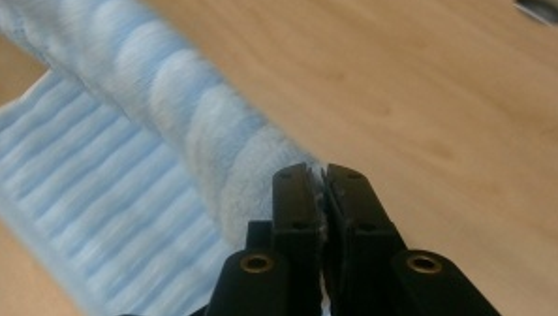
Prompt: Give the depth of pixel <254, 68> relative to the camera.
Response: 30.4 cm.

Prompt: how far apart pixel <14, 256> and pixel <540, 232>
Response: 31.4 cm.

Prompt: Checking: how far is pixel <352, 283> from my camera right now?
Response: 7.7 cm.

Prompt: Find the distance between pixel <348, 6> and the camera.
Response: 33.0 cm.

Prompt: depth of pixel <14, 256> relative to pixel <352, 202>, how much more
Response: 15.2 cm.

